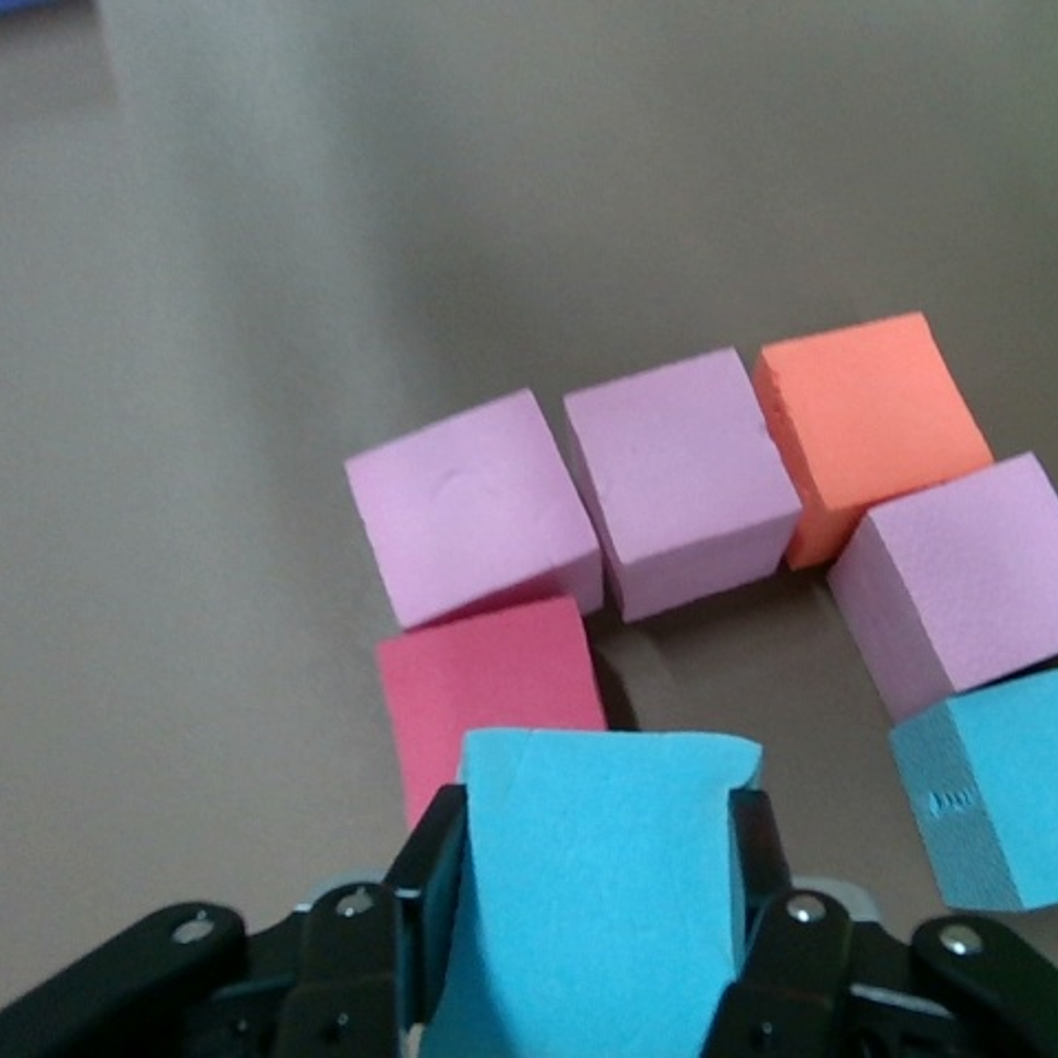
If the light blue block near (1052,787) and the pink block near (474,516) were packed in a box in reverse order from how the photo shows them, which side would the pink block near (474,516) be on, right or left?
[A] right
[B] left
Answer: A
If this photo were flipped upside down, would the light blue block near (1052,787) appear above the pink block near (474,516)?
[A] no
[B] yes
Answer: B
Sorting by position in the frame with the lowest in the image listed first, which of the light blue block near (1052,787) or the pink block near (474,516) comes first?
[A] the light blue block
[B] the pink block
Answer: A
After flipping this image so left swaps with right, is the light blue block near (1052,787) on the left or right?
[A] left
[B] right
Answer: A
